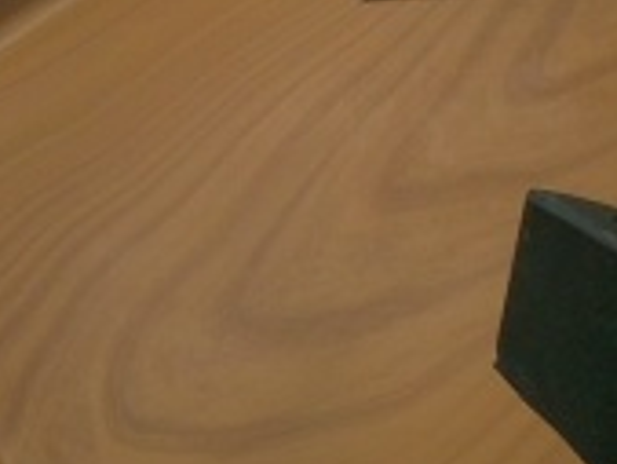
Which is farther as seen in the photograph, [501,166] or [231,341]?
[501,166]

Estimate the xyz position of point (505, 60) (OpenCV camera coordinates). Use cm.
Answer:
(5.4, -4.9, 24.3)

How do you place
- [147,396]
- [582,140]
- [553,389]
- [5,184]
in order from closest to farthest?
[553,389], [147,396], [5,184], [582,140]

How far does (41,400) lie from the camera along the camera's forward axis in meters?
0.189

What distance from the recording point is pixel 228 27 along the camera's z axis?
24.2 cm

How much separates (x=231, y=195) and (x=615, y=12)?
12.6 centimetres

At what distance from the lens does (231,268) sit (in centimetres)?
20.8

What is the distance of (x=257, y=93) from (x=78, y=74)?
5.4 cm

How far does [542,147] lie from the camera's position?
0.757 feet

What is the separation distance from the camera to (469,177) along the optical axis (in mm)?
225

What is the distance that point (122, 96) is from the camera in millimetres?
228

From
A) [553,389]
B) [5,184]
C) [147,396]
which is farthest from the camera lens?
[5,184]

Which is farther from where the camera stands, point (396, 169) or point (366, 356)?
point (396, 169)

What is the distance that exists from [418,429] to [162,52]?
0.129m

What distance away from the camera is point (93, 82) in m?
0.230

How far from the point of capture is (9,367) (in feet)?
0.626

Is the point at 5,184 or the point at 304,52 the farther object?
the point at 304,52

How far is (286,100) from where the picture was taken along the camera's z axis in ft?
0.759

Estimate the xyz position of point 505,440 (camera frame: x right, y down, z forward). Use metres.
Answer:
(0.045, 0.049, 0.196)

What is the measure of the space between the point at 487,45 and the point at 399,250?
7.1 centimetres

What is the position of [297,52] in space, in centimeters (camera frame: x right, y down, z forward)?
(-0.4, -5.3, 23.9)

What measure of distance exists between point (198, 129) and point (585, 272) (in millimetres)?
145

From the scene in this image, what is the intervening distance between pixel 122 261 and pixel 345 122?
7.4 centimetres
